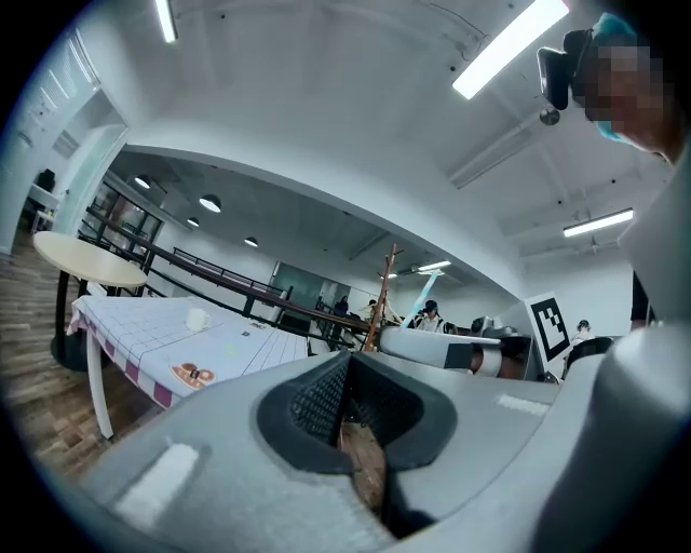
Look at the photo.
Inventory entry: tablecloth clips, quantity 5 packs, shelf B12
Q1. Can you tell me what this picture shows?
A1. It is a fisheye view past a grey device with black textured gripper fingers into a large white room with tables, a checked tablecloth, a railing, ceiling lights and several people.

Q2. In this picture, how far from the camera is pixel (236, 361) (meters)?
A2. 0.5 metres.

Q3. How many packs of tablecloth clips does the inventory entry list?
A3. 5 packs

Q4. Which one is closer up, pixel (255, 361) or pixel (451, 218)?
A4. Pixel (255, 361).

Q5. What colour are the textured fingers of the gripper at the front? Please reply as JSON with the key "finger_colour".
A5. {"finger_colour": "black"}

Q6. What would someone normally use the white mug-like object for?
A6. It is normally used for holding drinks.

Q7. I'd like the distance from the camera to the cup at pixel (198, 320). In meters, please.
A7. 0.6 metres.

